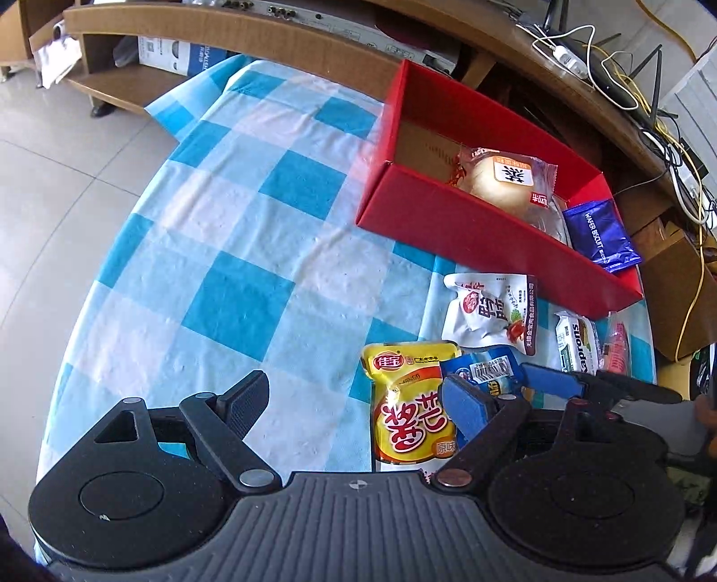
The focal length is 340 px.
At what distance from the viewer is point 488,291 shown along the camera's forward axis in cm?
25.0

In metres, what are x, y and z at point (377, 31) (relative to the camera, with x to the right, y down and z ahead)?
(0.024, -0.314, 0.296)

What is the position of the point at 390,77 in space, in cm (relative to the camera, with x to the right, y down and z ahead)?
(3.6, -24.5, 30.6)

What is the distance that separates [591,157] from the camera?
394 mm

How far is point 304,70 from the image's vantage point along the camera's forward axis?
32.7 cm

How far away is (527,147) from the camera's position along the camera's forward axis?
32.5cm

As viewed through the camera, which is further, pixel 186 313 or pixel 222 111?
pixel 222 111

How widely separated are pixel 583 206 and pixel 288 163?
0.33 m

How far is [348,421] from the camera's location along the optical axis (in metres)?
0.19

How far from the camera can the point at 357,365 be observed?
0.21 meters

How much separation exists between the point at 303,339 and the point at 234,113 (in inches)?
8.61

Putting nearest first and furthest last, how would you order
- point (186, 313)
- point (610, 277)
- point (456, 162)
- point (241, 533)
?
point (241, 533), point (186, 313), point (610, 277), point (456, 162)

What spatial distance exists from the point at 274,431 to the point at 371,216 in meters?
0.16

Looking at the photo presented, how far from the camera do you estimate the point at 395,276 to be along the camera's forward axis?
244mm

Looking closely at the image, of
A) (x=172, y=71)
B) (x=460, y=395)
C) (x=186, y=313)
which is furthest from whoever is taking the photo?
(x=172, y=71)

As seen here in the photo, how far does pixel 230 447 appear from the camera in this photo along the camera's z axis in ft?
0.23

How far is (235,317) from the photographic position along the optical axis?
0.20 meters

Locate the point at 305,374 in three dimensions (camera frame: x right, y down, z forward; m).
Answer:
(-0.031, 0.044, 0.197)

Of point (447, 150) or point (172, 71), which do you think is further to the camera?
point (172, 71)

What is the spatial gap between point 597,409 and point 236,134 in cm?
30.2

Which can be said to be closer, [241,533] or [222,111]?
[241,533]

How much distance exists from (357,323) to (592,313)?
9.91 inches

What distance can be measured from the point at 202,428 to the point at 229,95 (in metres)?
0.32
